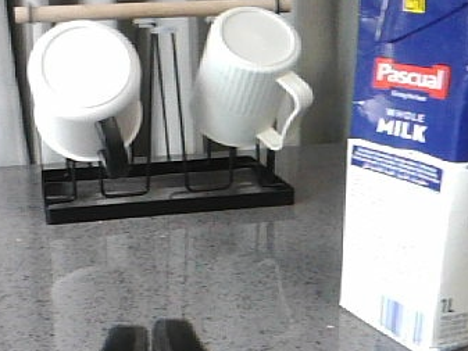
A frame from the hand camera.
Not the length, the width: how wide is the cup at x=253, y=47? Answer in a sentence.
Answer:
I'd put it at 9.5 centimetres.
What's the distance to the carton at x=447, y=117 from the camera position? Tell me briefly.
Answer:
32.9 centimetres from the camera.
